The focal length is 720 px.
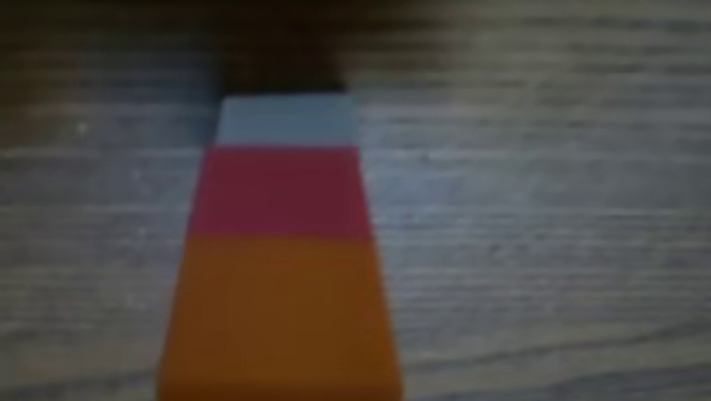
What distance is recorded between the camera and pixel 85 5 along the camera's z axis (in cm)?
12.7

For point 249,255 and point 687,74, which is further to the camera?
point 687,74

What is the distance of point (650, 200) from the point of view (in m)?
0.161

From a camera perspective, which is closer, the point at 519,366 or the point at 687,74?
the point at 687,74

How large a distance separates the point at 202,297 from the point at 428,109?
0.074 m

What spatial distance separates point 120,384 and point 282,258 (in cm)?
10.5

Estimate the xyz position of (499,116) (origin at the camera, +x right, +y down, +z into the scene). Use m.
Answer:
(0.028, -0.017, 0.147)

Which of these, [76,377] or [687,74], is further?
[76,377]

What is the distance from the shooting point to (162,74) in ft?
0.443

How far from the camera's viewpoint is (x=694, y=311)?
17.8cm

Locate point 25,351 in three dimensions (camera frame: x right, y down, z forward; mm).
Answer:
(-80, 37, 167)

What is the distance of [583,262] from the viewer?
16.8 centimetres

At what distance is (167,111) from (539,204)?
0.265 feet

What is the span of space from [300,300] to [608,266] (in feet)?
0.343

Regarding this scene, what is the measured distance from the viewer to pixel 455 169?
5.99 inches

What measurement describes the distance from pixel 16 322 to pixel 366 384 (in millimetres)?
118

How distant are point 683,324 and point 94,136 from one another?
0.468 ft

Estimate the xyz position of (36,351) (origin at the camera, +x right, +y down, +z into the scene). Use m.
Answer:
(-0.078, 0.037, 0.168)

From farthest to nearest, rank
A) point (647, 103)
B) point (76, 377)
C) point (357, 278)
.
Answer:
point (76, 377) → point (647, 103) → point (357, 278)

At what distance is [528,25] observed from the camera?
13.7cm

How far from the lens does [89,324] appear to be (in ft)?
0.540

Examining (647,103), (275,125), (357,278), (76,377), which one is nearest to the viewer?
(357,278)

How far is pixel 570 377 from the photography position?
18.7cm
